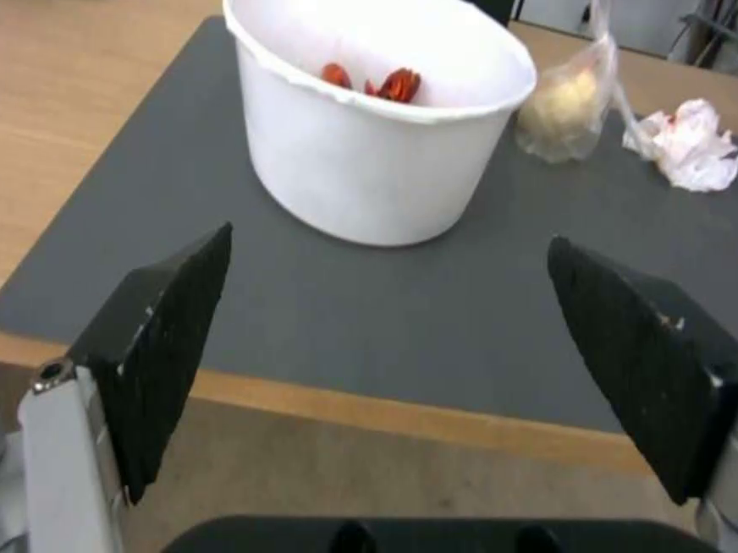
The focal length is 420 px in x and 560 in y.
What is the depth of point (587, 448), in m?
0.233
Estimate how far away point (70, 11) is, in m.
0.456
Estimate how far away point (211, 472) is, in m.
0.937
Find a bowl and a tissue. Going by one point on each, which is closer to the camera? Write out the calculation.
Bowl: at (375, 171), depth ~ 24.9 cm
Tissue: at (700, 158), depth ~ 43.5 cm
Depths: 24.9 < 43.5
Closer: bowl
